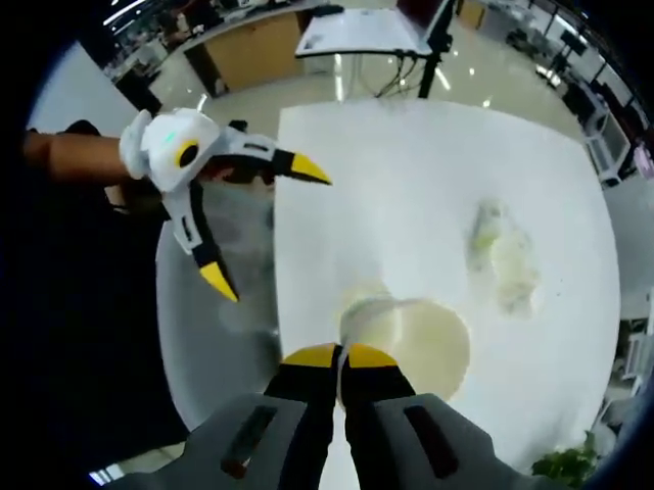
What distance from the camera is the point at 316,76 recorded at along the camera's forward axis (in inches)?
56.95

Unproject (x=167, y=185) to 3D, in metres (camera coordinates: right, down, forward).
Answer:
(-0.147, -0.055, 0.138)

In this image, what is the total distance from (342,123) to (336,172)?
12.9cm

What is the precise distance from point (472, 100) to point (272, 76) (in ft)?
6.12

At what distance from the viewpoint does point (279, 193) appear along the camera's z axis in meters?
0.37

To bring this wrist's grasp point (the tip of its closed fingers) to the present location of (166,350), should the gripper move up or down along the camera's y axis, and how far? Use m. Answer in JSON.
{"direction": "down", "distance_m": 0.077}

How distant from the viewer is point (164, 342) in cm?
19.3

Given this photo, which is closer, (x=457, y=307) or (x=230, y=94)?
(x=457, y=307)

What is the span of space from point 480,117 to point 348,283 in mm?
530

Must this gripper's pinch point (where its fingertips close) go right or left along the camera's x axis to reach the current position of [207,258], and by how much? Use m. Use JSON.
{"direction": "left", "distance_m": 0.136}

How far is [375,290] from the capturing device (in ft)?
1.08

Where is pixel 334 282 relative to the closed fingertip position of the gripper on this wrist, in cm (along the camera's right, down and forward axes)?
(-1.5, -0.3, 20.7)

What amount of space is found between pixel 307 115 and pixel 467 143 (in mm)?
363

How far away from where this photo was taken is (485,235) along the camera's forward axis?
0.29 meters

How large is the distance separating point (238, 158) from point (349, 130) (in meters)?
0.28

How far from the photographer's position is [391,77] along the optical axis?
1.40 meters

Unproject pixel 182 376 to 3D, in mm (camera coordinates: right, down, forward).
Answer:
(-208, 172, 196)

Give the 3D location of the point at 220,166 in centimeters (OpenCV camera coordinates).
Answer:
(-13.1, -9.2, 20.5)

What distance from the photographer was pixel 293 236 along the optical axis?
0.35 m

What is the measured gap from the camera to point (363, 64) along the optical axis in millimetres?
1452

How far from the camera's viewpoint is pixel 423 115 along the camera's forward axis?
0.40 meters

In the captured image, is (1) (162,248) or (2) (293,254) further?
(2) (293,254)

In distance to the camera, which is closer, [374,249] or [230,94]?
[374,249]

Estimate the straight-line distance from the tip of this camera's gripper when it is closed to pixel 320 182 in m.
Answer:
0.16

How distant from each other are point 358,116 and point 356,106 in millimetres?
37

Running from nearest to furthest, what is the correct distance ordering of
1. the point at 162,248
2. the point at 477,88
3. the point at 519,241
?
the point at 162,248 → the point at 519,241 → the point at 477,88

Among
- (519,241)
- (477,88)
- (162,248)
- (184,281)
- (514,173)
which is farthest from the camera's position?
(477,88)
